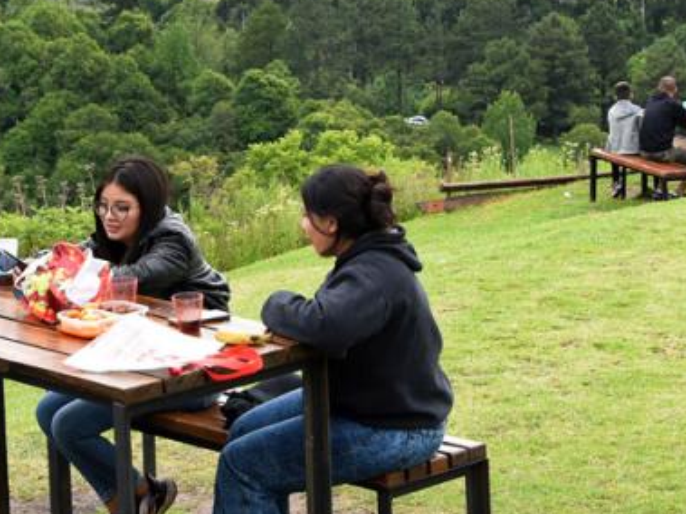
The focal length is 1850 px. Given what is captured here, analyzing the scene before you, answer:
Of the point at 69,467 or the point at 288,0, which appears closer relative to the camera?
the point at 69,467

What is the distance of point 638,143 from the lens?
16.0 metres

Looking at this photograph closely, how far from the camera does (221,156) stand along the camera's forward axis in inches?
2386

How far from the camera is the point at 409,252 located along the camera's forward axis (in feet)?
17.5

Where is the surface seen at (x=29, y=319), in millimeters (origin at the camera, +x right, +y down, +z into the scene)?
(-947, 188, 5598)

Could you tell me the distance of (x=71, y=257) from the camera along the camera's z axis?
5.78 meters

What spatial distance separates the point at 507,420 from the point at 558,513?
1.32 meters

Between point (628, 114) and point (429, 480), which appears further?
point (628, 114)

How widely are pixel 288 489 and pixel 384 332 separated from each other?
56 cm

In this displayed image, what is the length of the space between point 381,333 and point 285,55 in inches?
2695

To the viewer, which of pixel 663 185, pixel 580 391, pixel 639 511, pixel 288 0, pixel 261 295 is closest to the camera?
pixel 639 511

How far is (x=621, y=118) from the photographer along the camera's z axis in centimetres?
1627

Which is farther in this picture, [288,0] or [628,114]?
[288,0]

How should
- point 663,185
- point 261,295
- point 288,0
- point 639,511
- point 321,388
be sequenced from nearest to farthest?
point 321,388 → point 639,511 → point 261,295 → point 663,185 → point 288,0

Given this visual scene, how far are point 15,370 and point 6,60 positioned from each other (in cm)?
6351

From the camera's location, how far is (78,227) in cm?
3073

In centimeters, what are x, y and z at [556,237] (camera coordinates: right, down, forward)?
(149, -13, 1292)

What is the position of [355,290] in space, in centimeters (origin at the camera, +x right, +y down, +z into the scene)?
(4, 9, 519)

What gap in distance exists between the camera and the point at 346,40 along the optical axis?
7196 centimetres

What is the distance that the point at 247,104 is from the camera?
64.5 metres

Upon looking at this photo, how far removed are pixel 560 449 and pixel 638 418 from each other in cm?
56

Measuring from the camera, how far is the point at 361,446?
17.7 feet

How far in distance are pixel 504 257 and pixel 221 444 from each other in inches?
256
